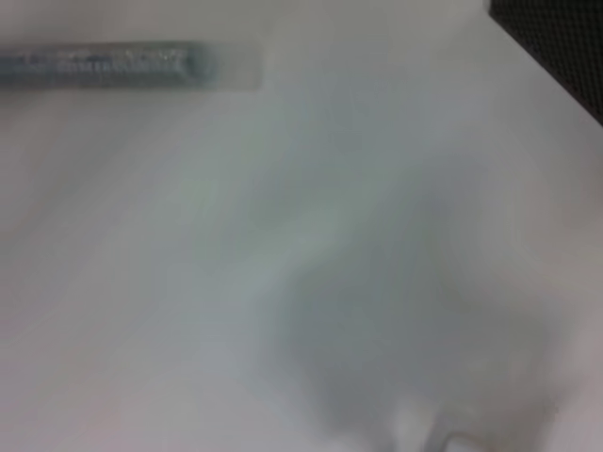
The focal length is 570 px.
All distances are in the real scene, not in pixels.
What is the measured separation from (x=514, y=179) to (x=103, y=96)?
14.7 cm

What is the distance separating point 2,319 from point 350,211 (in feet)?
0.463

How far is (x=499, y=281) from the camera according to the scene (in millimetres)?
186

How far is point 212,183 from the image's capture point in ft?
0.668

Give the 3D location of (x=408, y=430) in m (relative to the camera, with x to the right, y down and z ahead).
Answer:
(0.034, 0.069, 0.193)

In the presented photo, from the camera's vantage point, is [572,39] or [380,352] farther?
[380,352]

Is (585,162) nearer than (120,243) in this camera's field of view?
Yes

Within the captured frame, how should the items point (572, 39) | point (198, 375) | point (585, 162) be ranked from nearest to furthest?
point (572, 39) → point (585, 162) → point (198, 375)

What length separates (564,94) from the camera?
0.182 meters

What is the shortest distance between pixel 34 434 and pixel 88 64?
5.53 inches

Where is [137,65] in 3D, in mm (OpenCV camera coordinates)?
(-58, -55, 196)

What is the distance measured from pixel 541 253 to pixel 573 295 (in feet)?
0.053

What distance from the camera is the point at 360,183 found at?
0.194 metres

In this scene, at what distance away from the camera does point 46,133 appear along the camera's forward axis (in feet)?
0.707

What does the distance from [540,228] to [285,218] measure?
0.274ft

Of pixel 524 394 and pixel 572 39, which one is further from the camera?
pixel 524 394

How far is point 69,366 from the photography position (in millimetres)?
217

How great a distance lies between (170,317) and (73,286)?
1.55 inches

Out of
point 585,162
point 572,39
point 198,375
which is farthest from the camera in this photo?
point 198,375

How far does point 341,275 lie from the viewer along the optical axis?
0.643ft

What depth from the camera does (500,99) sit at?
0.185 m

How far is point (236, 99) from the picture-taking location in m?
0.201

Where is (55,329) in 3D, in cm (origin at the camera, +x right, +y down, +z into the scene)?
(-9.5, 3.8, 21.7)
